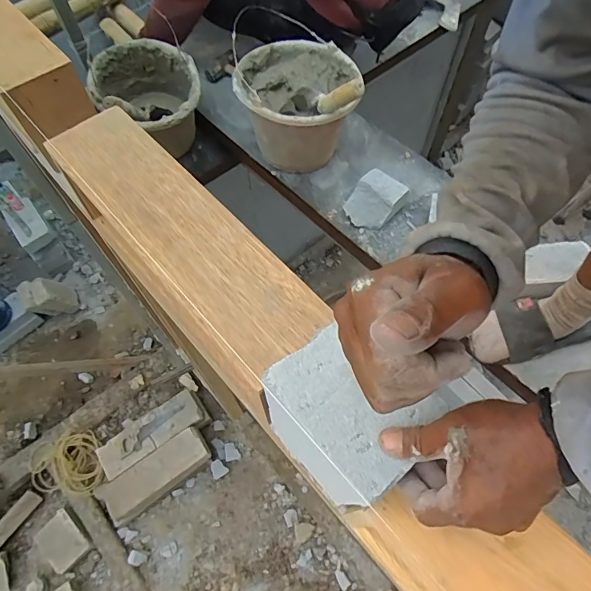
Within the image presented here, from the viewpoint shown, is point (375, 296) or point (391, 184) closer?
point (375, 296)

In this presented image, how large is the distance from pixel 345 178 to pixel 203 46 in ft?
2.125

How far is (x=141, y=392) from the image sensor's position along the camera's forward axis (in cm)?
276.5

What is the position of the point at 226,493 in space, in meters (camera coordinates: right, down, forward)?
(-0.399, 1.148, 2.536)

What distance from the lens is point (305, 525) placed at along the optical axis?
249.1 cm

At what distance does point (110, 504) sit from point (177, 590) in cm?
57.9

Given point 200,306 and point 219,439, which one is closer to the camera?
point 200,306

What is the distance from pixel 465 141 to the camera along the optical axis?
0.325 meters

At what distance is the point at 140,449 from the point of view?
8.029 feet

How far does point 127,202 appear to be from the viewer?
0.498 metres

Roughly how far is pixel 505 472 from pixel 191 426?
8.055 feet

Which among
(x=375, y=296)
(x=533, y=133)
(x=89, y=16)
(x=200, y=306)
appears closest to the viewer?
(x=375, y=296)

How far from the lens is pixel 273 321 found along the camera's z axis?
0.433 m

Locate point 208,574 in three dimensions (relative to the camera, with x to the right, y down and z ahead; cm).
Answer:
(-47.3, 151.3, 238.7)

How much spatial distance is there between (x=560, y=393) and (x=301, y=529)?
8.387 feet

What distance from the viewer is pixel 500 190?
272 mm

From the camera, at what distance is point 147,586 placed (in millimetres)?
2369

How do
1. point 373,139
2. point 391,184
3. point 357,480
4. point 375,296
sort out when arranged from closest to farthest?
point 375,296, point 357,480, point 391,184, point 373,139

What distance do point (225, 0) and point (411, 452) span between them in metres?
1.125

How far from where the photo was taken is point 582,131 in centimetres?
29.4

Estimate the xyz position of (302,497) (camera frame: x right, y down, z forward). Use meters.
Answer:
(0.040, 1.177, 2.547)

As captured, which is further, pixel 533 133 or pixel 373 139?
pixel 373 139

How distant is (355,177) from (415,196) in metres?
0.149
